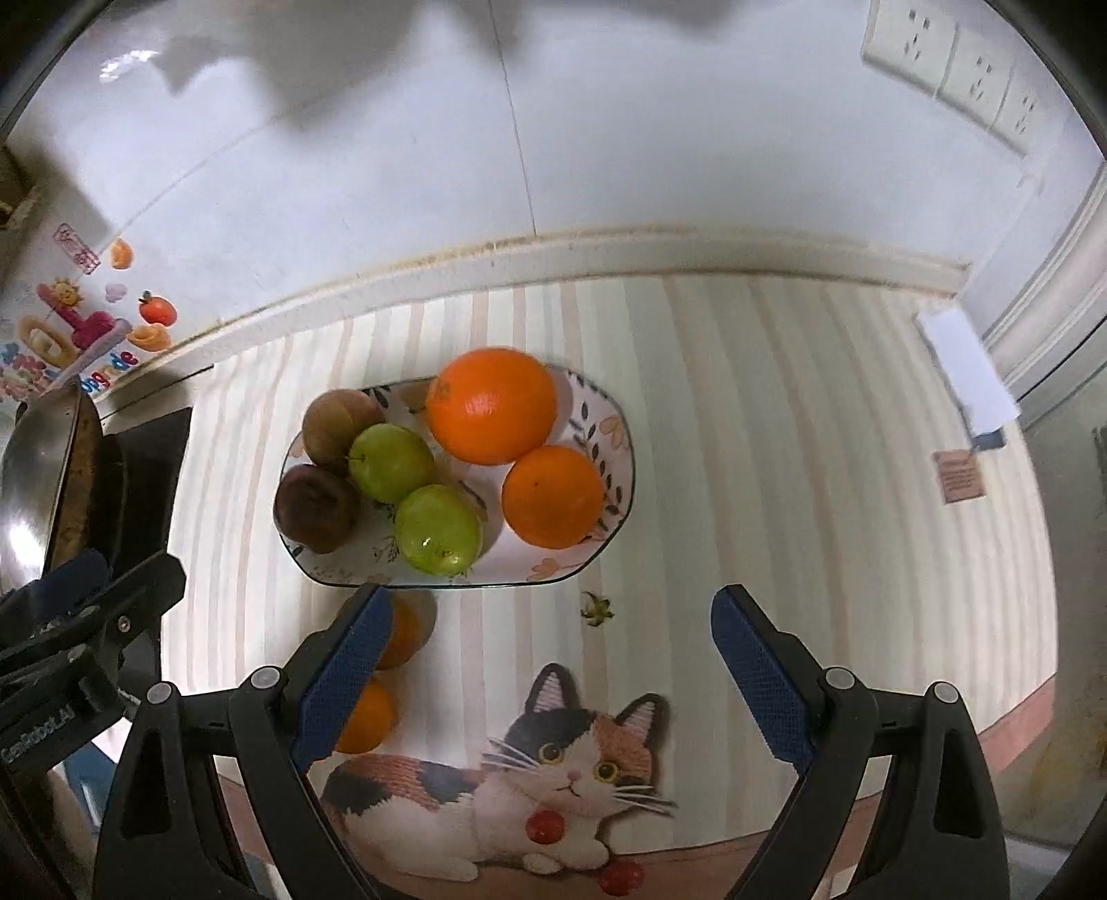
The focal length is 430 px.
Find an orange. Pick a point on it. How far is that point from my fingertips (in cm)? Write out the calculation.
Where the fingertips would meet: at (552, 588), depth ~ 12.9 cm
Orange: at (493, 401), depth ~ 24.6 cm
Forward = object depth - fingertip depth = 24.6 - 12.9 = 11.7 cm
Right of the fingertips ~ -3.3 cm
Down from the fingertips ~ -7.6 cm
Distance = sqrt(forward**2 + right**2 + down**2) = sqrt(11.7**2 + (-3.3)**2 + (-7.6)**2) = 14.3 cm
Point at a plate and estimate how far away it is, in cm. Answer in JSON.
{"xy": [589, 423], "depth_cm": 30.1}
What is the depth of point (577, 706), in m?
0.248
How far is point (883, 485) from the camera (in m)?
0.272
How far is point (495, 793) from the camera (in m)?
0.229
